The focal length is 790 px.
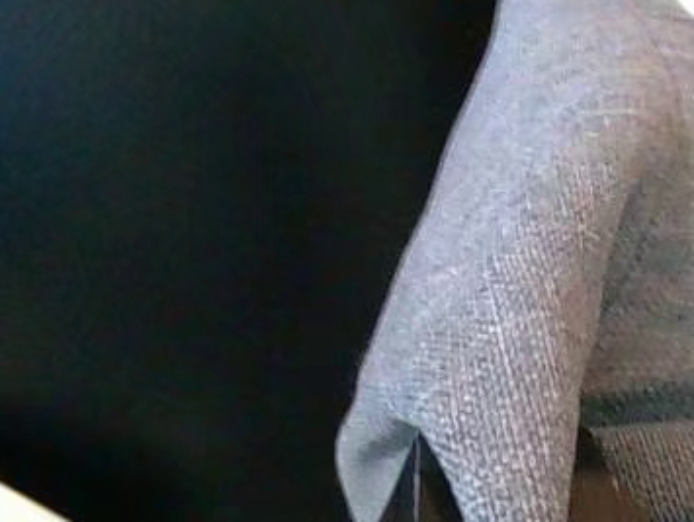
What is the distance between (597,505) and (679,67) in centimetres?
9.3

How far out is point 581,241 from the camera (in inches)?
3.98

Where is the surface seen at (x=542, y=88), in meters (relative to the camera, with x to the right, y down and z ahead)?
(0.033, -0.029, 0.134)

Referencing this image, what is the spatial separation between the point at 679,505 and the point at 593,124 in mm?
58

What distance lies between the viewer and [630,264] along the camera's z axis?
0.400 ft

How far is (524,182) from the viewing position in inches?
4.31

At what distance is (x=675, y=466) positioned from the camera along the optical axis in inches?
3.91

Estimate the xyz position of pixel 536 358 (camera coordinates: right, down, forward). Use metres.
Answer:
(0.021, 0.011, 0.084)

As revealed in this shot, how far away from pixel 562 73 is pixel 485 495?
86 millimetres

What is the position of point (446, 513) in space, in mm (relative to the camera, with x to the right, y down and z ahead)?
(10, 25, 77)

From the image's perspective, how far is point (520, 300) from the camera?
9.0 centimetres

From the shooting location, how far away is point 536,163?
113 mm

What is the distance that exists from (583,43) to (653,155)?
3.2 cm

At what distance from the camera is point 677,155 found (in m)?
0.129

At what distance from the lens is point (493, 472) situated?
0.076 meters

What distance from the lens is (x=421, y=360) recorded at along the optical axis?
92 mm
